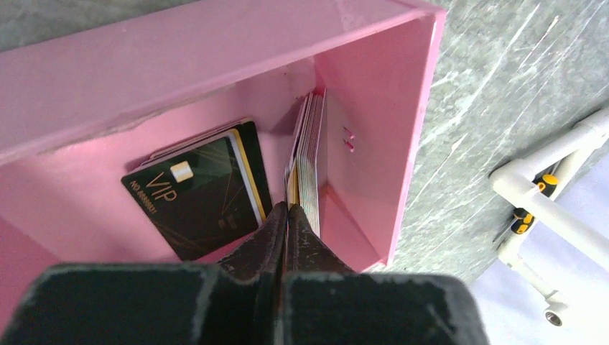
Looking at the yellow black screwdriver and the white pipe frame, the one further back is the yellow black screwdriver.
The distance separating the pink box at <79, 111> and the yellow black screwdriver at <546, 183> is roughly 60.1 centimetres.
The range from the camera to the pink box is 7.3 centimetres.
